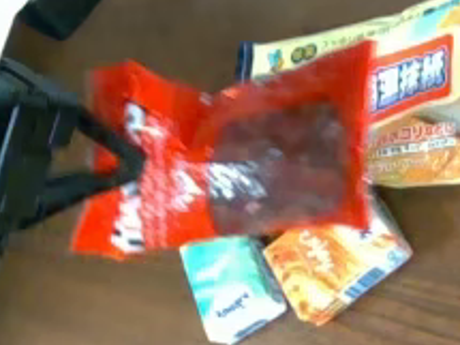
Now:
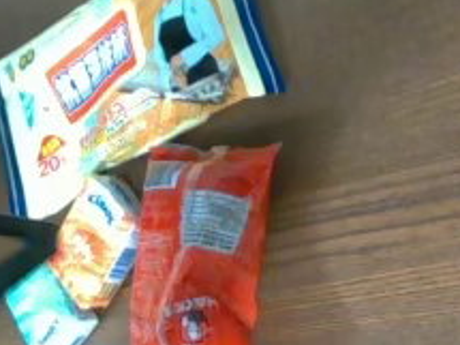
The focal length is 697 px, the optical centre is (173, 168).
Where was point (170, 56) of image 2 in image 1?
out of view
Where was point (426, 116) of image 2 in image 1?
out of view
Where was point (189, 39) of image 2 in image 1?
out of view
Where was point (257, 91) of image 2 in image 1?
out of view
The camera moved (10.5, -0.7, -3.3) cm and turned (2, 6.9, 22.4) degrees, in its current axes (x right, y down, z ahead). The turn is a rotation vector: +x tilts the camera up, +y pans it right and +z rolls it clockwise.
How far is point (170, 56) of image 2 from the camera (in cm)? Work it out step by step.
Same point in image 1: out of view, so can't triangulate
Depth ≈ 41.4 cm
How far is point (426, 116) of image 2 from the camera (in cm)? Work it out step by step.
Same point in image 1: out of view, so can't triangulate
Depth ≈ 34.0 cm
